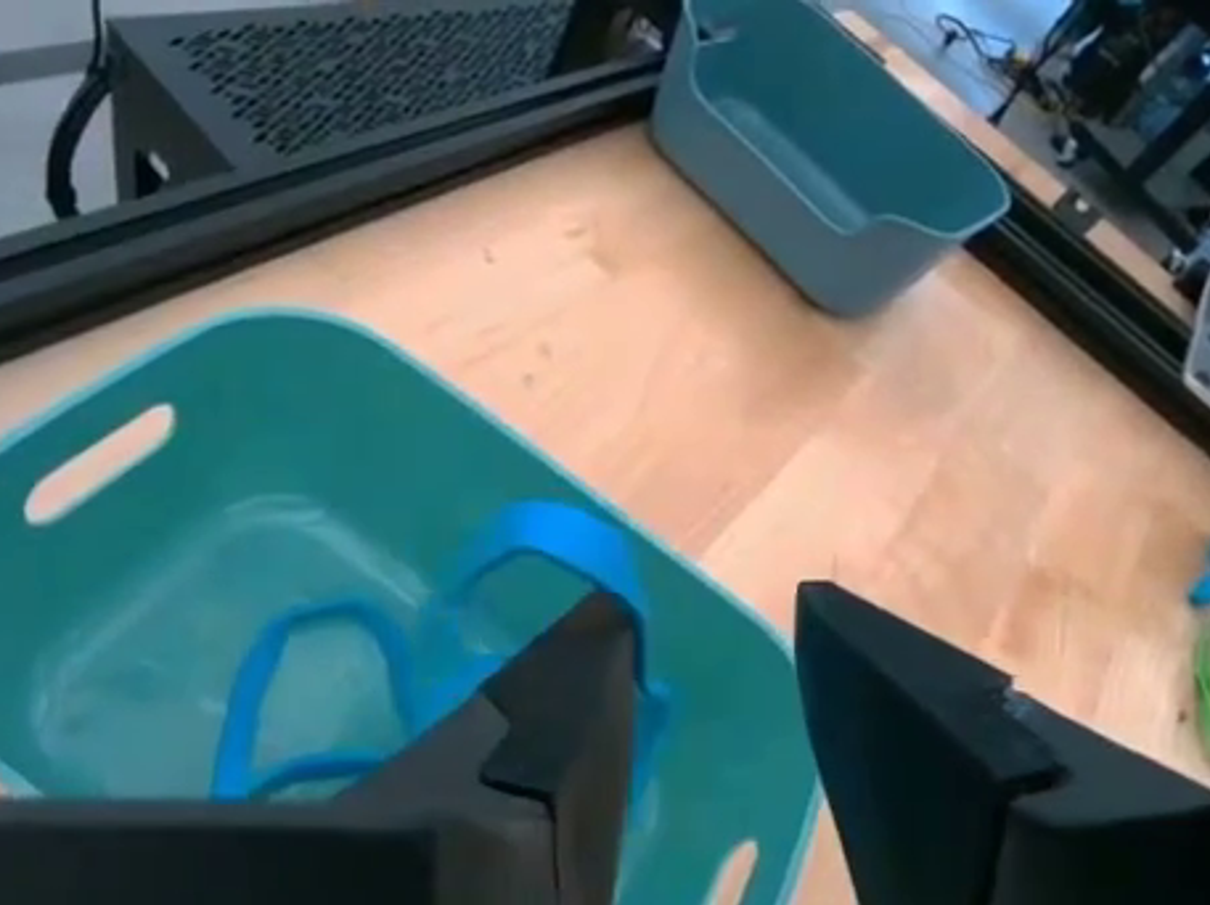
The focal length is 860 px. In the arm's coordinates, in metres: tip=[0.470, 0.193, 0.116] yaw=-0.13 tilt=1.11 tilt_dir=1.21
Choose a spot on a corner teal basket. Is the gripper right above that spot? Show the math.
Corner teal basket: at (795, 133)
Spot straight below the gripper: (467, 877)
Gap right in the picture ~ 0.114 m
Gap up in the picture ~ 0.361 m
Picture right, in the arm's axes = (cos(yaw), sin(yaw)) = (cos(-0.13), sin(-0.13)) = (0.992, -0.130)
Picture up, in the arm's axes = (-sin(yaw), cos(yaw)) = (0.130, 0.992)
Move = gap right * picture right + gap up * picture up = 0.114 * (0.992, -0.130) + 0.361 * (0.130, 0.992) = (0.160, 0.343) m
New position = tip + move = (0.470, 0.193) + (0.160, 0.343) = (0.630, 0.536) m
Distance to move = sqrt(0.160**2 + 0.343**2) = 0.378 m
Lined up (within 0.02 m)? 0.378 >= 0.02, so no
